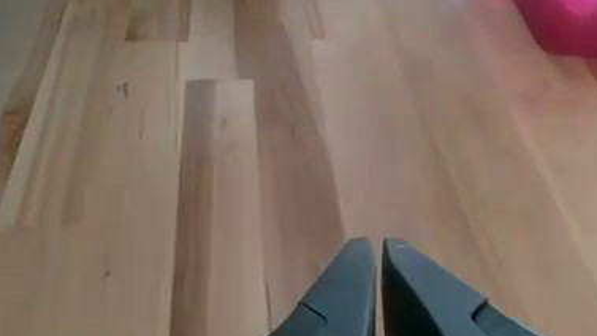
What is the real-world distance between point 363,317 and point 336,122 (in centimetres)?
26.8

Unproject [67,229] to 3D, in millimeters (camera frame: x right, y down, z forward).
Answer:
(-115, 30, 266)

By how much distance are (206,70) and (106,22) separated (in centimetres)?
8.8

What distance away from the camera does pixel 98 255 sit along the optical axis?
257 mm

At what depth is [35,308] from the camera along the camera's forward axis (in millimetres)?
238

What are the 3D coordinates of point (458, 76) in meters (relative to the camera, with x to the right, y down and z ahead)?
(0.119, -0.068, 0.374)

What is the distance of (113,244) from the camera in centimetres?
26.1

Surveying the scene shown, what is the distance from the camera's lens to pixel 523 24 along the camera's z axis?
0.430 meters

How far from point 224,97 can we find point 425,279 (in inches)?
10.79

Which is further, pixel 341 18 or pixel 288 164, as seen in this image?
pixel 341 18

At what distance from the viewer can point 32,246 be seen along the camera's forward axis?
0.845 feet

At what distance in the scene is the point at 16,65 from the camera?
1.118 feet

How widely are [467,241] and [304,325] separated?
0.760 ft

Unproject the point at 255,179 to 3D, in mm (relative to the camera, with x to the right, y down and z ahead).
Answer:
(-24, 7, 296)

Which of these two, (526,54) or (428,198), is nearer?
(428,198)

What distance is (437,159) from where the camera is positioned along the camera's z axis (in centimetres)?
31.7

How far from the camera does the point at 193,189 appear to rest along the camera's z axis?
288 mm

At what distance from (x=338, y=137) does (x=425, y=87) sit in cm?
8.5

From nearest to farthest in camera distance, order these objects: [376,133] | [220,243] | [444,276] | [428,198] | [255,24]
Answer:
[444,276], [220,243], [428,198], [376,133], [255,24]

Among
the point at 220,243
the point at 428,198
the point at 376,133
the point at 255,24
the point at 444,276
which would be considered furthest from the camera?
the point at 255,24

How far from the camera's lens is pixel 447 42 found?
402 millimetres

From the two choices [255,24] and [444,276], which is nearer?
[444,276]

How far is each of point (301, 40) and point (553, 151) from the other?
0.640 ft
